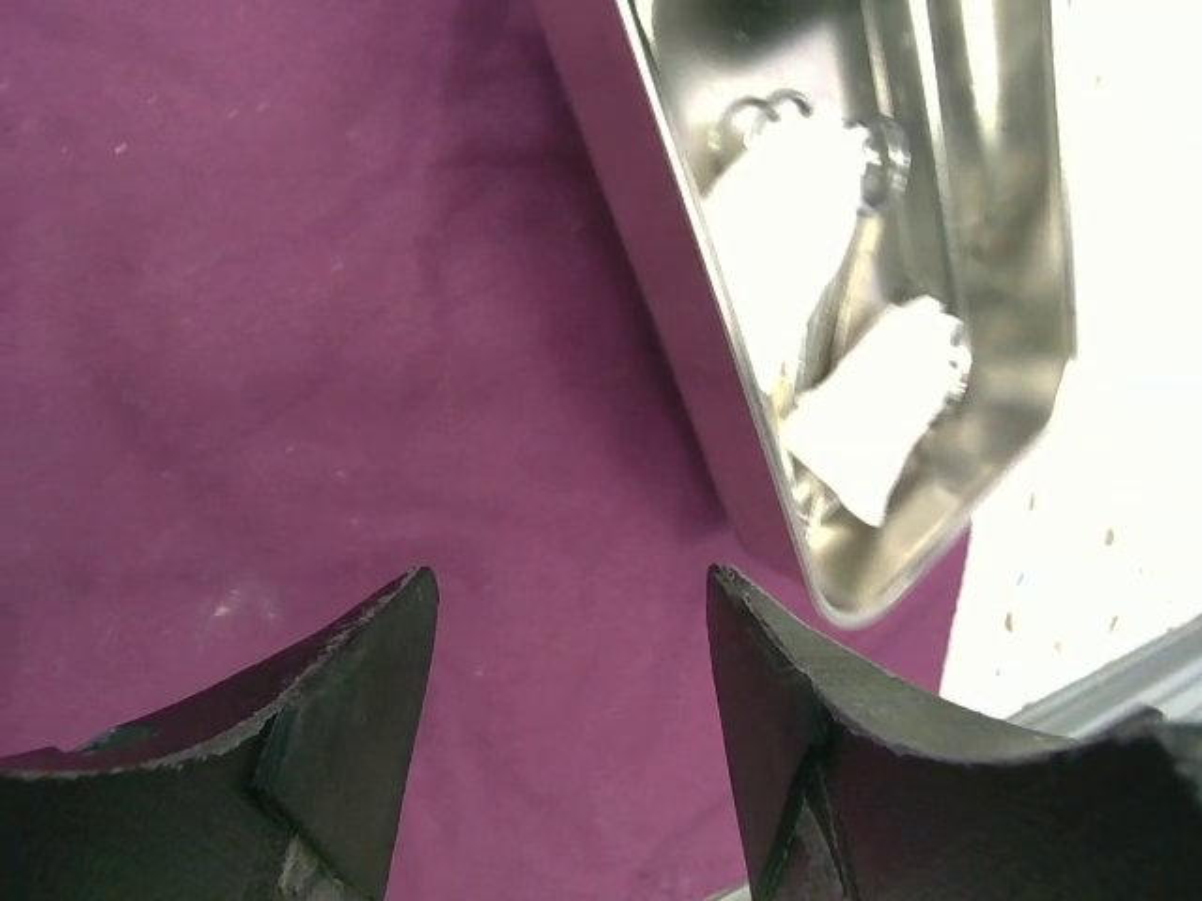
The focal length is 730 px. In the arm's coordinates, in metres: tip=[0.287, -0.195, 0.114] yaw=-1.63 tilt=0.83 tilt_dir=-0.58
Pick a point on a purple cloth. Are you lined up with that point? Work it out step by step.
Purple cloth: pixel (327, 336)
Where the gripper would land if it went straight down: (435, 491)
Gap right in the image ≈ -0.031 m
Gap up in the image ≈ 0.048 m
Image right, in the arm's axes = (cos(yaw), sin(yaw)) = (cos(-1.63), sin(-1.63)) = (-0.059, -0.998)
Image up, in the arm's axes = (-sin(yaw), cos(yaw)) = (0.998, -0.059)
Move = gap right · image right + gap up · image up = -0.031 · (-0.059, -0.998) + 0.048 · (0.998, -0.059) = (0.050, 0.028) m
Target = tip + move = (0.287, -0.195) + (0.050, 0.028) = (0.337, -0.167) m
Length of the move = √(0.050² + 0.028²) = 0.057 m
Lined up (within 0.02 m)? 0.057 ≥ 0.02, so no
